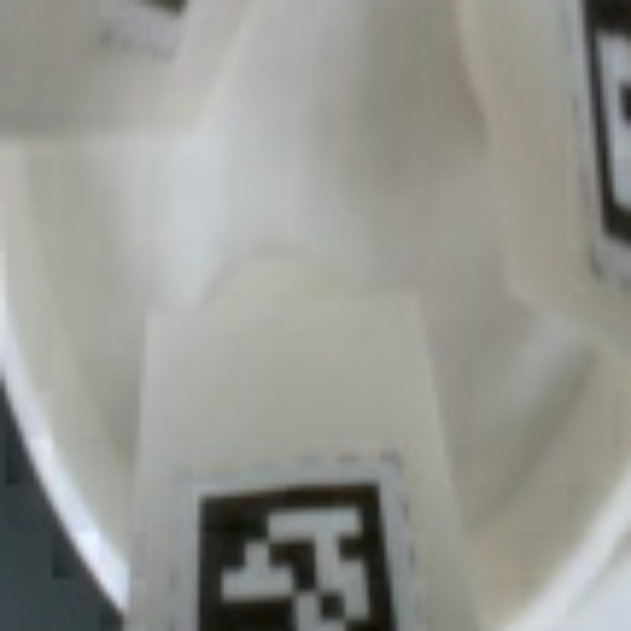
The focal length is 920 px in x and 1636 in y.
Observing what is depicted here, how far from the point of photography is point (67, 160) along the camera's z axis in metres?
0.140

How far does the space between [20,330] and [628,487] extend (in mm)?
91

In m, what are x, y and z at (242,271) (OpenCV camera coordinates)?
(-0.012, -0.004, 0.148)

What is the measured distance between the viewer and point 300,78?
0.470 ft

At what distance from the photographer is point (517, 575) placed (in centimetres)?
14.2

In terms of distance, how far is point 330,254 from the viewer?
14.9 cm

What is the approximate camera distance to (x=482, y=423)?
0.153 m

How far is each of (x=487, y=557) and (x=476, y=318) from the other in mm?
22

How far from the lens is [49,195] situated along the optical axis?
0.141 m

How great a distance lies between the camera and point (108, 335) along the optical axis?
0.477ft

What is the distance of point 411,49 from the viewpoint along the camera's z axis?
0.473ft

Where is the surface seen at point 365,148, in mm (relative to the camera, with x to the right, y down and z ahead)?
(8, -15, 146)

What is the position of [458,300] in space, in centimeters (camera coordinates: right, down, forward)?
(2.3, -0.1, 15.1)

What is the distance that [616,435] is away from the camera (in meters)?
0.145
